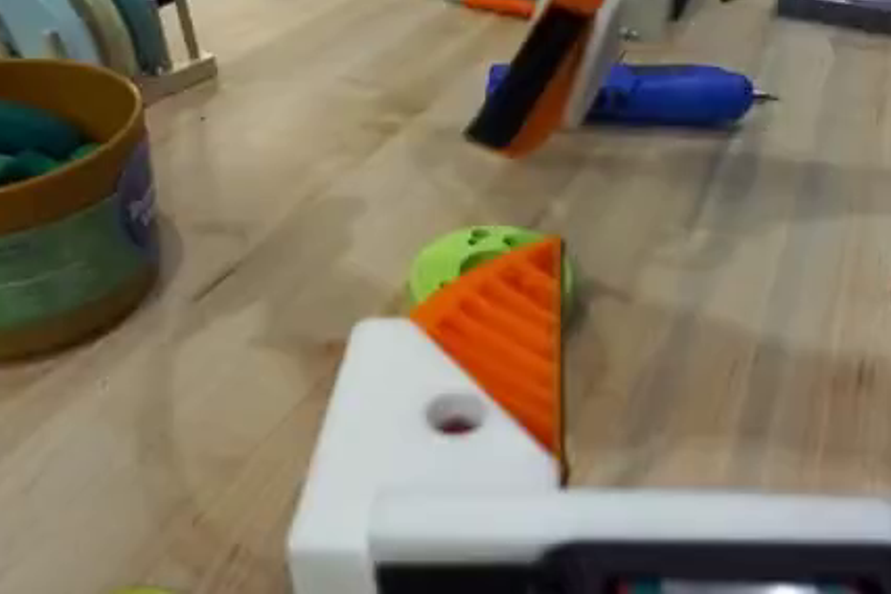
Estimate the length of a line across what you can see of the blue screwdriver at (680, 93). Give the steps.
True size ≈ 4.5 cm
Endpoints: (680, 126), (681, 65)
Apparent size = √((681 − 680)² + (126 − 65)²) = 61 px
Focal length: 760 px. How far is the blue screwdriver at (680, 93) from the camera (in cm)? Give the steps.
Depth = focal length × true size / apparent size = 760 × 4.5 / 61 = 56.1 cm
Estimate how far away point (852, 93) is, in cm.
67.0
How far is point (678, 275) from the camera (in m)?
0.450
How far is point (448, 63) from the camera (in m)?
0.667
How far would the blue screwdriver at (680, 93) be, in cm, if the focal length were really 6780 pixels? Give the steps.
Depth = focal length × true size / apparent size = 6780 × 4.5 / 61 = 500.2 cm
